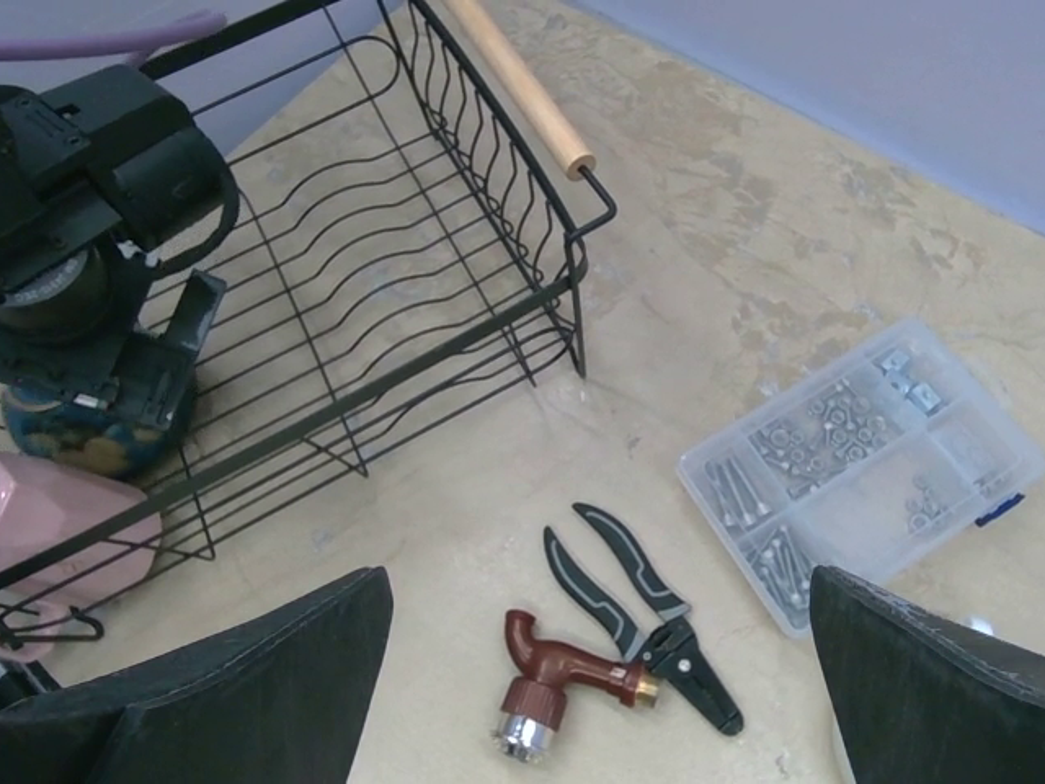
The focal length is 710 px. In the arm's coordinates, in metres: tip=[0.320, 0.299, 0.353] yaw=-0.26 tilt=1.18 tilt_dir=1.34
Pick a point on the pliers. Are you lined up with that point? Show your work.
Pliers: pixel (670, 652)
Spot straight below the gripper: (642, 680)
Offset right in the picture ≈ 0.018 m
Offset up in the picture ≈ 0.017 m
Picture right, in the arm's axes = (cos(yaw), sin(yaw)) = (cos(-0.26), sin(-0.26)) = (0.966, -0.257)
Picture up, in the arm's axes = (-sin(yaw), cos(yaw)) = (0.257, 0.966)
Move = offset right * picture right + offset up * picture up = 0.018 * (0.966, -0.257) + 0.017 * (0.257, 0.966) = (0.022, 0.012) m
Target = tip + move = (0.320, 0.299) + (0.022, 0.012) = (0.342, 0.311) m
Distance to move = sqrt(0.022^2 + 0.012^2) = 0.025 m
Lined up (within 0.02 m)? 0.025 >= 0.02, so no
